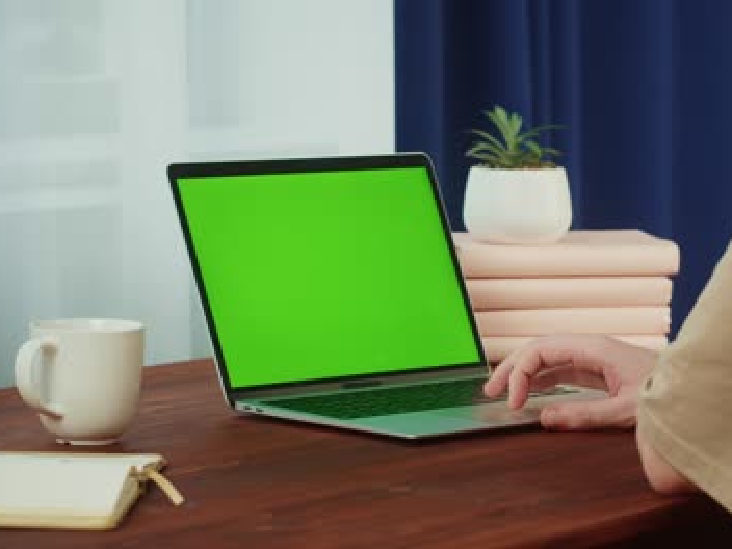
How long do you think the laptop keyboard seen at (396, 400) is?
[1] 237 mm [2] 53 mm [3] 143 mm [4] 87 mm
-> 1
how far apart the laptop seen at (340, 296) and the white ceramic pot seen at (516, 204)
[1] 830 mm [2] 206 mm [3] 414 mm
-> 2
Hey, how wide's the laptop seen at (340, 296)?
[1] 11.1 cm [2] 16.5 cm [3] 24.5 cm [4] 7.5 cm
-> 3
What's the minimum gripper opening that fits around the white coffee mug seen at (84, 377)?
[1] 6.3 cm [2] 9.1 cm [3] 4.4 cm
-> 2
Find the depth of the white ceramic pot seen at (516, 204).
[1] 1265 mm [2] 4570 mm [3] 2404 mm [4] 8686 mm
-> 3
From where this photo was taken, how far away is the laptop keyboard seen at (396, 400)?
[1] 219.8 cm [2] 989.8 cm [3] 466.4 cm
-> 1
